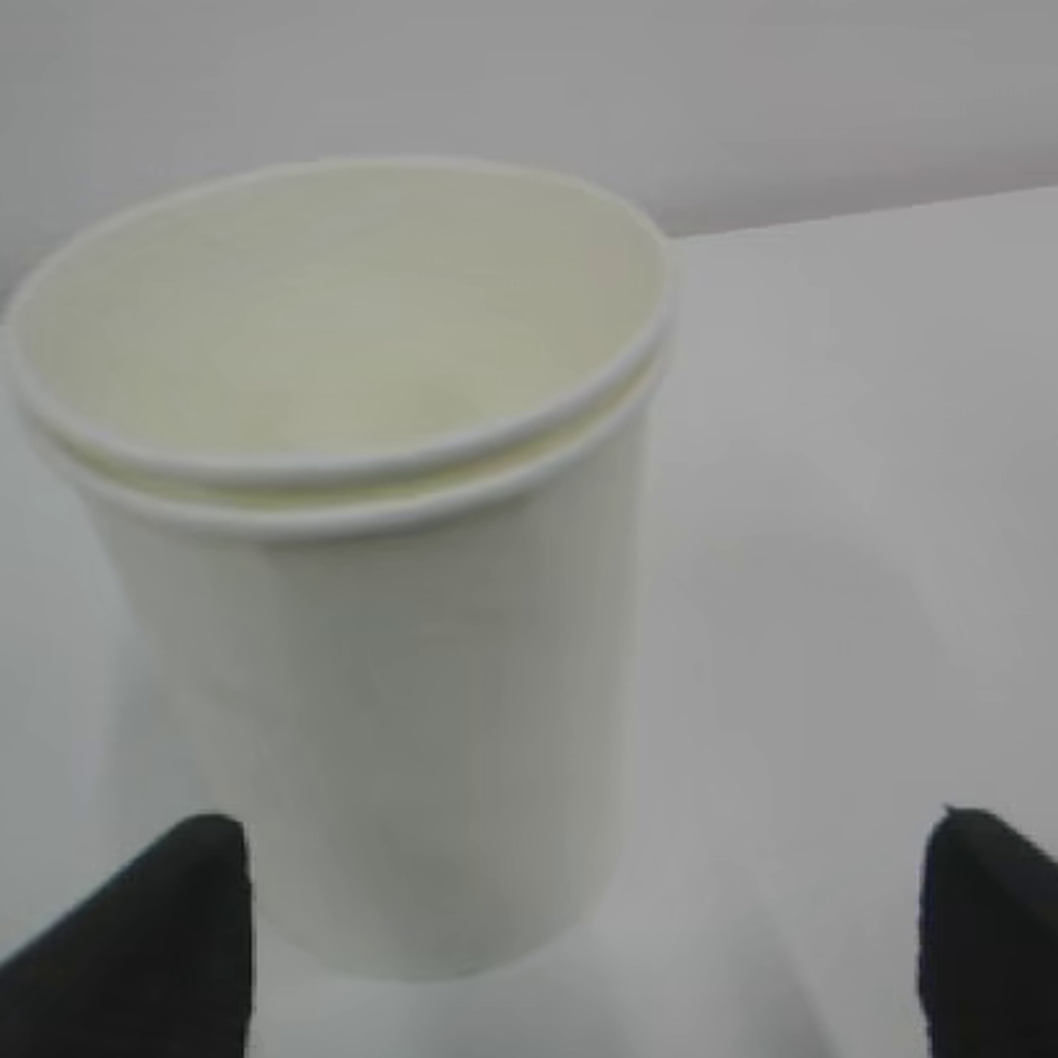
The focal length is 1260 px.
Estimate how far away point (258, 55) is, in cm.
32.2
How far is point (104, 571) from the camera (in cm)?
23.9
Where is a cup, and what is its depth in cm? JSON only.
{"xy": [386, 617], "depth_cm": 12.0}
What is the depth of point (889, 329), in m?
0.304
